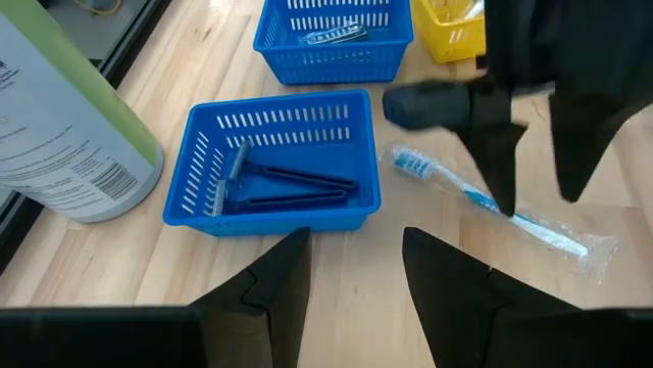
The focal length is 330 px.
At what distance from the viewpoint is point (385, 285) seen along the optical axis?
0.25 meters

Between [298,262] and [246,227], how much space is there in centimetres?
17.5

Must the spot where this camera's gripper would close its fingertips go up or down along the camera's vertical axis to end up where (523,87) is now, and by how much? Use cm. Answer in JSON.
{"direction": "up", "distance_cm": 7.5}

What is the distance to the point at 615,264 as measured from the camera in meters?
0.24

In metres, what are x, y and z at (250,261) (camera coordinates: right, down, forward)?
(-0.064, 0.060, 0.268)

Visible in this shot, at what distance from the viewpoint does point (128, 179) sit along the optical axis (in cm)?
28.3

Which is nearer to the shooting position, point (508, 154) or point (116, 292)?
point (508, 154)

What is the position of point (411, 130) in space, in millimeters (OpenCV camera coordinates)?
(43, -29, 171)

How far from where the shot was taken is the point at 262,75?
0.38m

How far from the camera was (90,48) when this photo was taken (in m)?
1.97

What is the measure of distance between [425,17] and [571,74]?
205mm

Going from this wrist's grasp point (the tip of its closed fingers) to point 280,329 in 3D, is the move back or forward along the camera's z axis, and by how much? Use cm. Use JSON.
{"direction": "back", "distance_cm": 4.1}

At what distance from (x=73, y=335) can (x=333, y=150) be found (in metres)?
0.28

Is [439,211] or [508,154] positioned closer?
[508,154]

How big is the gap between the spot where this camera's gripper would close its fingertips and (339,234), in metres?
0.16

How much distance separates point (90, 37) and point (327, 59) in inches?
94.21

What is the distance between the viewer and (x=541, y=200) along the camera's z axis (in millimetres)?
269

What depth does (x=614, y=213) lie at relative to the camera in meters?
0.26

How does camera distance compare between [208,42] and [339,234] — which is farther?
[208,42]

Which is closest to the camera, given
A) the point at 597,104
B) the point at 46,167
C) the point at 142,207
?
the point at 597,104

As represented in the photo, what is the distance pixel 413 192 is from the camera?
28.5 centimetres

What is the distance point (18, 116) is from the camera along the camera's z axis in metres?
0.20

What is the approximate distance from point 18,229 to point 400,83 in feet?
1.28

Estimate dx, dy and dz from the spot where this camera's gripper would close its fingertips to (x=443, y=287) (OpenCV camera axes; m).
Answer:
(0.016, 0.004, -0.033)

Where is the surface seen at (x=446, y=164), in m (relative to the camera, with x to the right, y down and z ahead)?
(0.105, -0.021, 0.296)

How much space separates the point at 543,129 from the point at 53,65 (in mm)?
388

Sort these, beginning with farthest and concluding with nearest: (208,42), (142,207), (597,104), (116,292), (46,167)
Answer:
(208,42), (142,207), (116,292), (46,167), (597,104)
